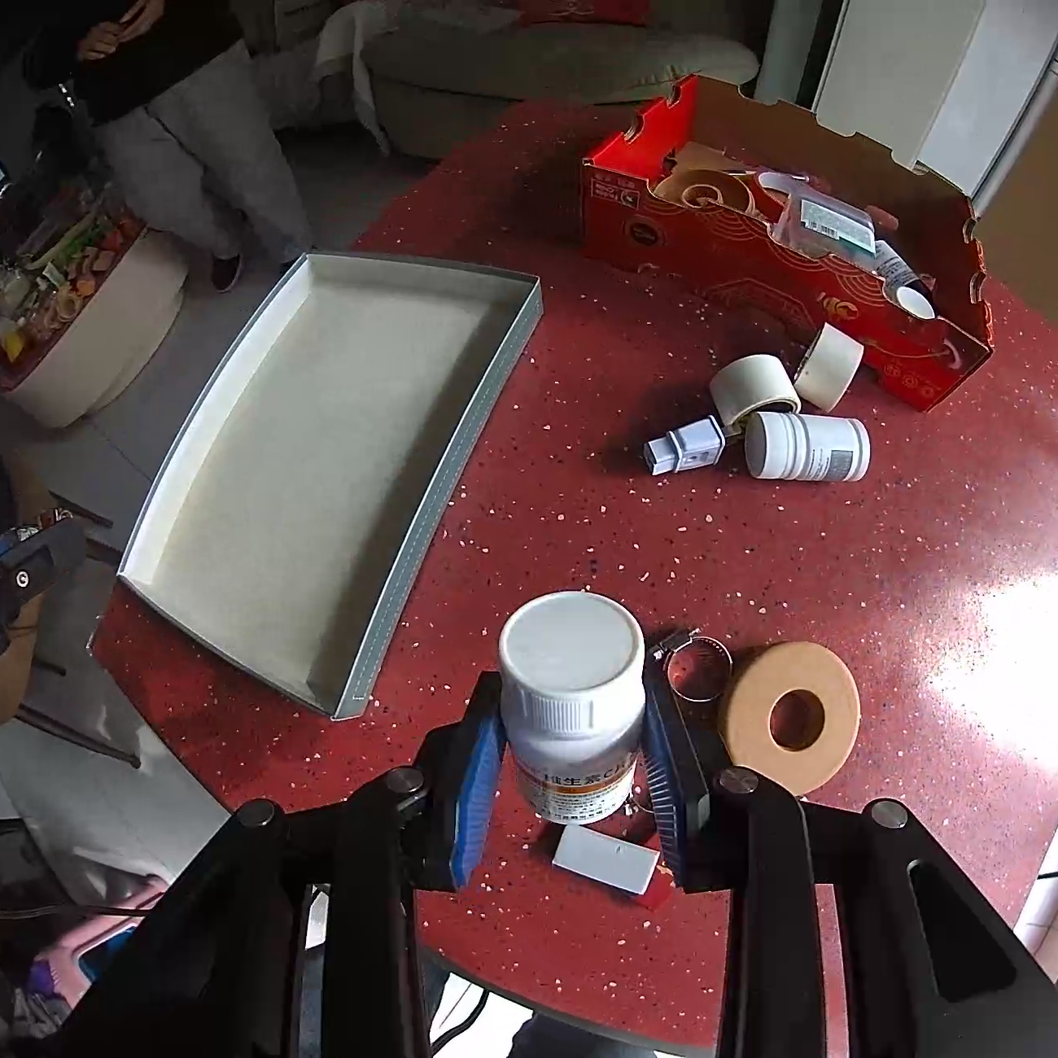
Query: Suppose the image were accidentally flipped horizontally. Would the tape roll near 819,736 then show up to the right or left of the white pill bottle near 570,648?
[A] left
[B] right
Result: [A] left
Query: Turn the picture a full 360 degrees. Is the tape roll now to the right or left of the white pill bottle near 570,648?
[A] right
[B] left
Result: [A] right
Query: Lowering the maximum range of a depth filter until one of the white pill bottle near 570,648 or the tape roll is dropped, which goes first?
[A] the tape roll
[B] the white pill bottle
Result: [A] the tape roll
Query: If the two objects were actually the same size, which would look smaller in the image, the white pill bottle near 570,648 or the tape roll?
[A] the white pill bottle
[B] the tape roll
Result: [B] the tape roll
